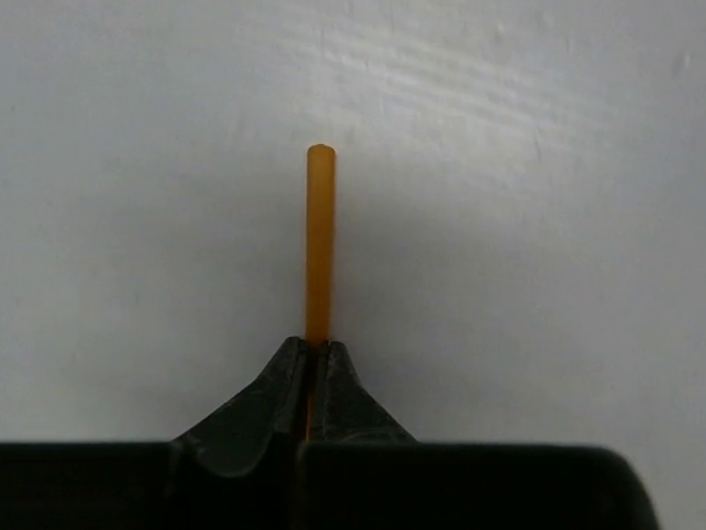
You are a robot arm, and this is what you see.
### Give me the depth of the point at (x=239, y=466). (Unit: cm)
About 6.6 cm

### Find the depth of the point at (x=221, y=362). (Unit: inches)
About 6.1 in

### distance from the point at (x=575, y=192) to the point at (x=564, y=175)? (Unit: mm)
About 5 mm

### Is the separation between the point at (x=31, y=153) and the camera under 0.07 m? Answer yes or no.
No

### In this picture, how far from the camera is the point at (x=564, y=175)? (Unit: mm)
About 142 mm

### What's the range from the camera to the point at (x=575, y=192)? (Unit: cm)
About 14.3 cm

